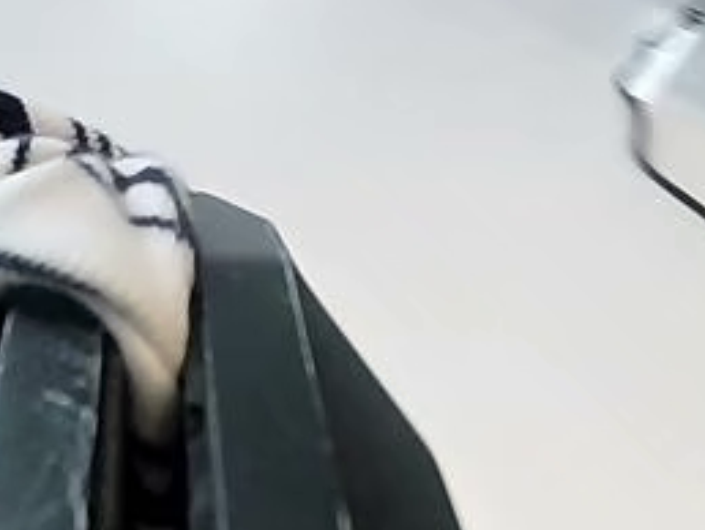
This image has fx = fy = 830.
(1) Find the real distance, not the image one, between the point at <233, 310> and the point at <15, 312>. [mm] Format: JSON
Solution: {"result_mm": 18}
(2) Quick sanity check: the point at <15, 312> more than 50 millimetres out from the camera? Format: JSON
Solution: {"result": true}
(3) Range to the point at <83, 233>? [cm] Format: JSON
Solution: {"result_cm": 6.5}
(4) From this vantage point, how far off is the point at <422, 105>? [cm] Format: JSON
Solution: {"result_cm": 45.6}
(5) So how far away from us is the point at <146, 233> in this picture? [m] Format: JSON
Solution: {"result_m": 0.069}
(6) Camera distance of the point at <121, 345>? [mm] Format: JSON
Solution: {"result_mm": 64}
